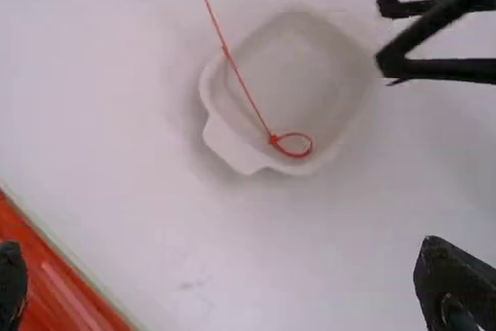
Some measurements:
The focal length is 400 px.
Question: Looking down from my wrist, is the shallow white rounded-rectangle plastic dish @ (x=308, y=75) off to my left? Yes or no?
Answer: No.

Question: How far is the shallow white rounded-rectangle plastic dish from where the picture was taken?
Answer: 0.444 meters.

